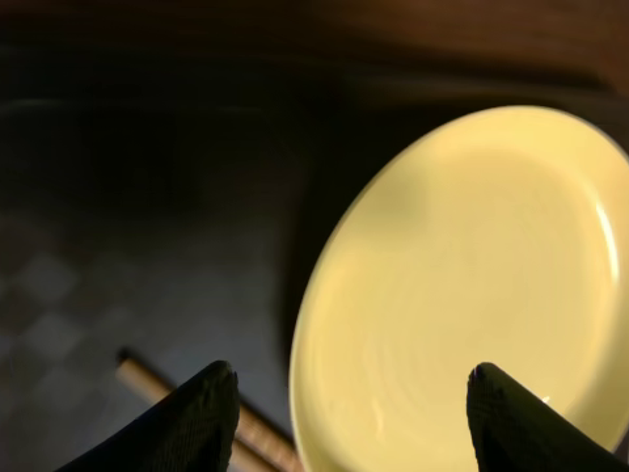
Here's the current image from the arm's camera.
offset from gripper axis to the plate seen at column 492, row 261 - Right by 6.4 cm, down by 2.0 cm.
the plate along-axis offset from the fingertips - 9.4 cm.
